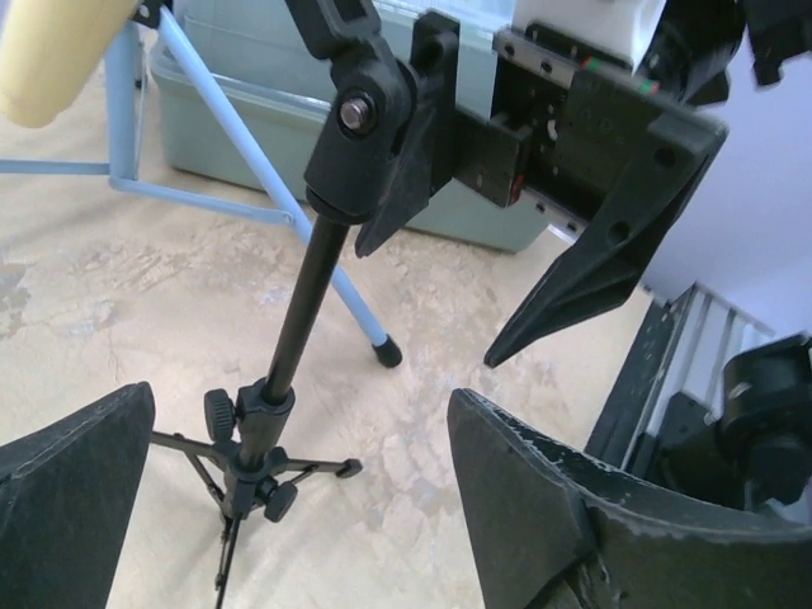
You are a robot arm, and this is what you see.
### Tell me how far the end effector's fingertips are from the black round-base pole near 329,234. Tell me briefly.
Right now, the black round-base pole near 329,234 is 4.7 centimeters from the gripper tips.

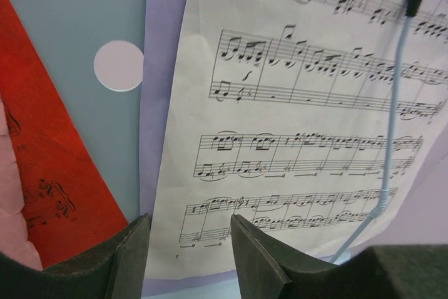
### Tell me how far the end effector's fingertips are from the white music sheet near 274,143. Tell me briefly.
Right now, the white music sheet near 274,143 is 6.0 centimeters from the gripper tips.

